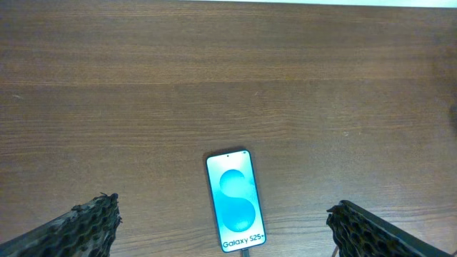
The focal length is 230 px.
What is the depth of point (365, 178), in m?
0.425
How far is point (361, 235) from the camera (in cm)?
7.9
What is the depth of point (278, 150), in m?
0.407
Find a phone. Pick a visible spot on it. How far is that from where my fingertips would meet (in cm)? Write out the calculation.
Where the fingertips would meet: pixel (226, 211), depth: about 9.5 cm
Phone: pixel (229, 165), depth: about 38.3 cm
Ahead = object depth - fingertip depth = 38.3 - 9.5 = 28.8 cm
Right of the fingertips: about 0.2 cm
Down from the fingertips: about 2.6 cm
Total distance = sqrt(ahead^2 + right^2 + down^2) = sqrt(28.8^2 + 0.2^2 + 2.6^2) = 28.9 cm
